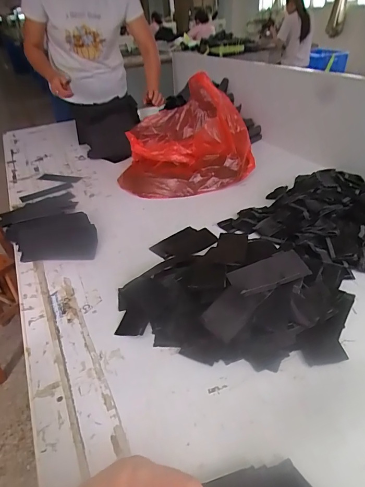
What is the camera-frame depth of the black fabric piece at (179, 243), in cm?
70.6
